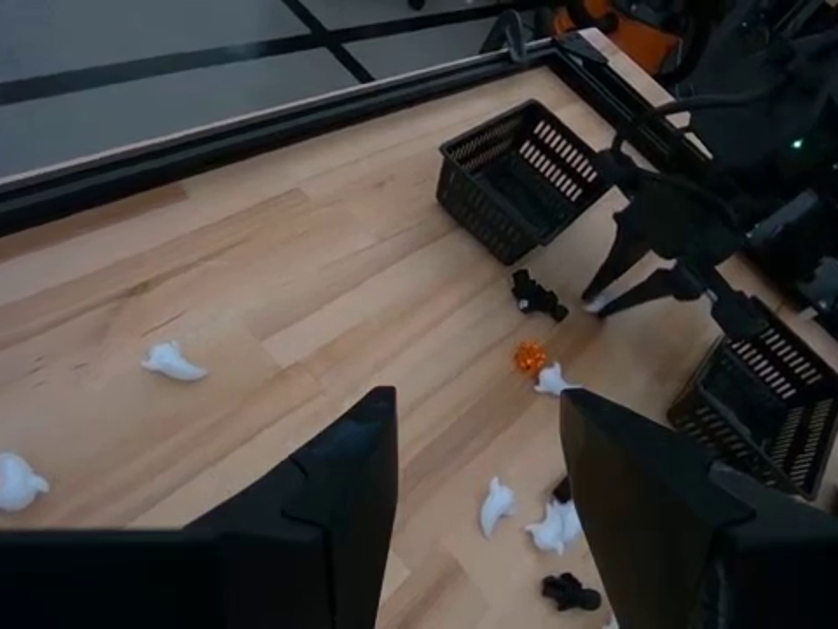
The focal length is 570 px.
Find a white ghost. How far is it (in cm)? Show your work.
Pixel: (21, 483)
Endpoints: (16, 455), (16, 511)
Size in the image = 511 - 455 = 56 px
Actual size: about 2.5 cm
Distance = focal length * actual size / size in the image = 570 * 2.5 / 56 = 25.4 cm
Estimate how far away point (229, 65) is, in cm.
173.5
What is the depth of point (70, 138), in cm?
138.2
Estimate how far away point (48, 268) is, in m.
0.322
